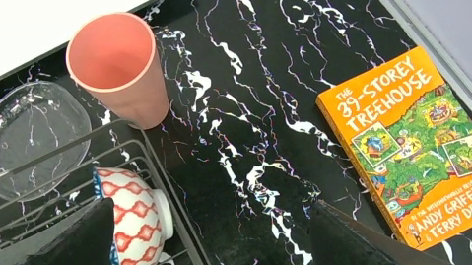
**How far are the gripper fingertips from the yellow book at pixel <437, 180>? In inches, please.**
Approx. 13.5 inches

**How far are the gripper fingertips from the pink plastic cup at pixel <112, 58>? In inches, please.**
Approx. 12.8 inches

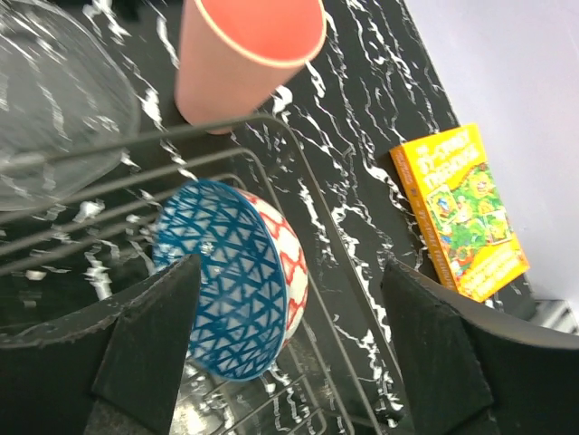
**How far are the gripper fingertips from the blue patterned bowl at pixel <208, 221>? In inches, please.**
Approx. 3.9 inches

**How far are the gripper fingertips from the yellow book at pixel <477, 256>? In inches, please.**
Approx. 13.3 inches

